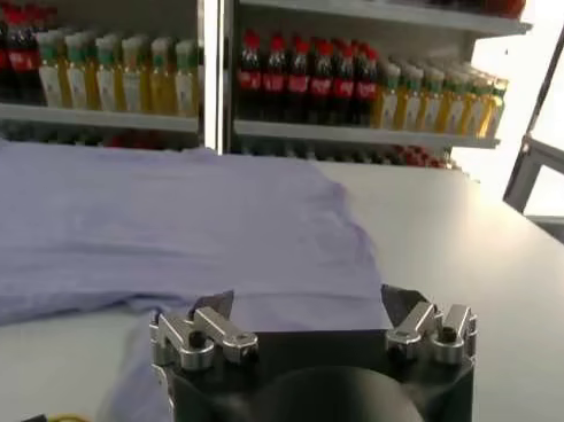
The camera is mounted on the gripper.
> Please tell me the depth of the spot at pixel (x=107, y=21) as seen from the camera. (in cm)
I'd say 83.5 cm.
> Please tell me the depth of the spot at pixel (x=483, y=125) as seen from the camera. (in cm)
I'd say 83.3 cm.
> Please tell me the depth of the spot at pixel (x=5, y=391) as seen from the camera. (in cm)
I'd say 22.0 cm.
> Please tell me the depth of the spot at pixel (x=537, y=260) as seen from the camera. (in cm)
I'd say 35.8 cm.
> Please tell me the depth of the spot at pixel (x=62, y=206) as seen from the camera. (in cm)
I'd say 38.3 cm.
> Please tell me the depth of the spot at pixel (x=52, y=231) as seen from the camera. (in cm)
I'd say 34.7 cm.
